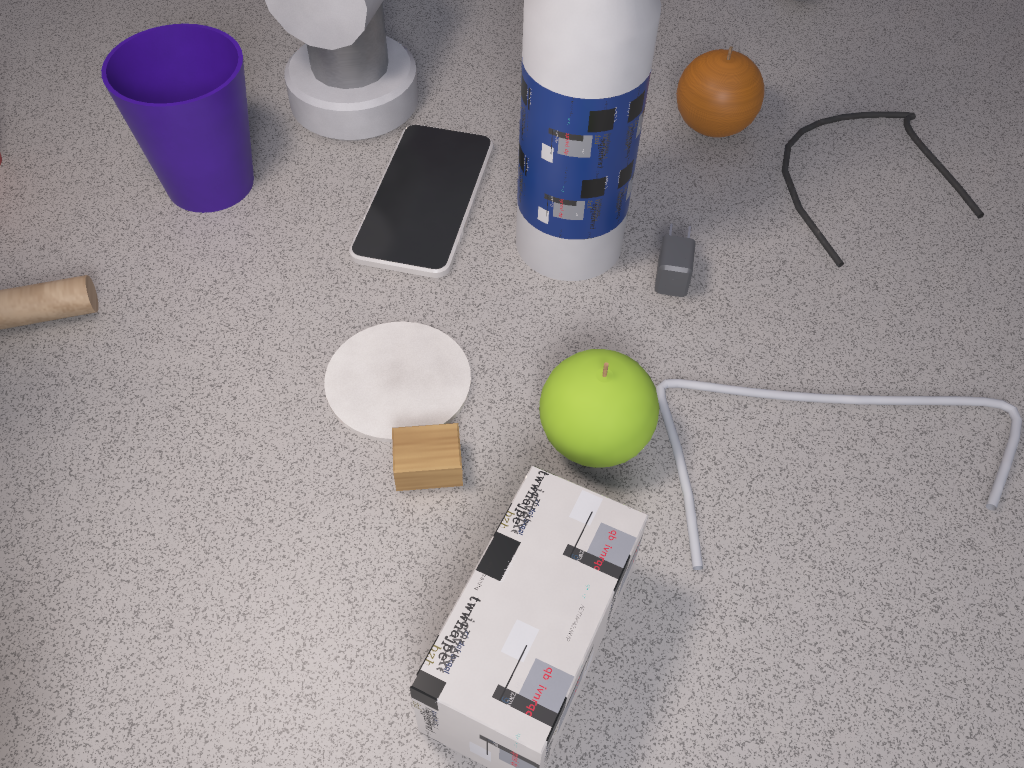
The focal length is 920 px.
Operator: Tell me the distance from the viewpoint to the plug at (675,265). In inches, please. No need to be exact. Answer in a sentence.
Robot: That's 24 inches.
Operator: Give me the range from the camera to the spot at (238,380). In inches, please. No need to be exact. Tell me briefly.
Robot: About 23 inches from the camera.
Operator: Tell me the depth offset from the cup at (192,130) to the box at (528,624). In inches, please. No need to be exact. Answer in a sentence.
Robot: Depth difference is -7 inches.
